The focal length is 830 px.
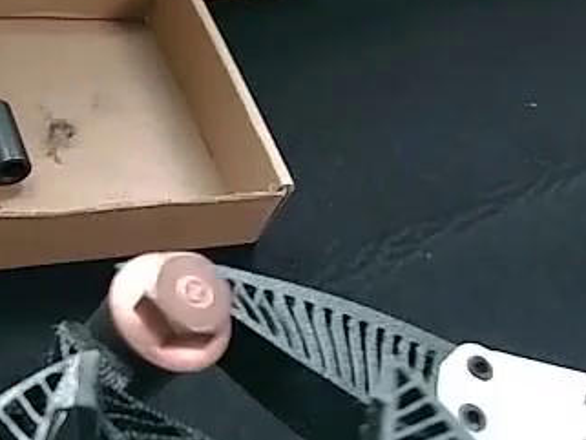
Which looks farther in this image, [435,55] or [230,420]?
[435,55]

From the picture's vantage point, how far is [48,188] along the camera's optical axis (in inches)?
14.00

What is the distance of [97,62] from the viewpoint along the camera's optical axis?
0.42 meters

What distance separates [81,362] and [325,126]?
0.37m

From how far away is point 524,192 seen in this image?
1.709ft

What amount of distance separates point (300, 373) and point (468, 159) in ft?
1.31

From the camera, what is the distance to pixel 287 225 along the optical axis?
0.41 m

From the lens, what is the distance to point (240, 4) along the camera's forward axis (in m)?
0.52

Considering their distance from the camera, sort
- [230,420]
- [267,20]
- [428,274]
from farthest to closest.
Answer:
[267,20] → [428,274] → [230,420]

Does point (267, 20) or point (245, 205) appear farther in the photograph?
point (267, 20)

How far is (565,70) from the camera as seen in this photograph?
644mm

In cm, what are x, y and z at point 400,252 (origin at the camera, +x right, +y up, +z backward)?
(5.5, -1.7, -43.8)

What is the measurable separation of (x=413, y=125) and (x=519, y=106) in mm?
102

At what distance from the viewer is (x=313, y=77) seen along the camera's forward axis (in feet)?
1.66

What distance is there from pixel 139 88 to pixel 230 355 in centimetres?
30.2

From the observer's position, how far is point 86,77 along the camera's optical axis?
411mm

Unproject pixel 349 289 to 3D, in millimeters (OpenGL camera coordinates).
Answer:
(27, -33, -405)

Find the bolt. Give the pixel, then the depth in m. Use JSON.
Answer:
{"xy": [172, 313], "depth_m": 0.122}
